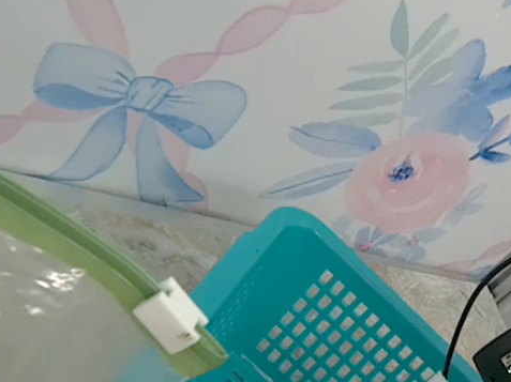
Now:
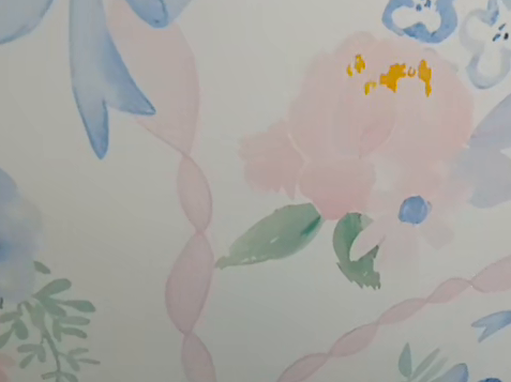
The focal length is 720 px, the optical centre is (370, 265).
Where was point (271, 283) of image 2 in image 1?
out of view
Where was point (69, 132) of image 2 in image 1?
out of view
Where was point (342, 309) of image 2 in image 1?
out of view
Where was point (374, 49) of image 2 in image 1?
out of view
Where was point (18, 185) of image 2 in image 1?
out of view
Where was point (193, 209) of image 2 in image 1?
out of view
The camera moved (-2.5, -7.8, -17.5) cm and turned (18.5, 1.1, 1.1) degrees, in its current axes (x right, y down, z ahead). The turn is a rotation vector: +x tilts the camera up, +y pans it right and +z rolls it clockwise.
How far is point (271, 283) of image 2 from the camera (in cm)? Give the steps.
In image 1: out of view, so can't triangulate
Depth ≈ 60.6 cm
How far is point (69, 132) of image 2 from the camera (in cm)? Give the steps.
In image 1: out of view, so can't triangulate
Depth ≈ 46.5 cm
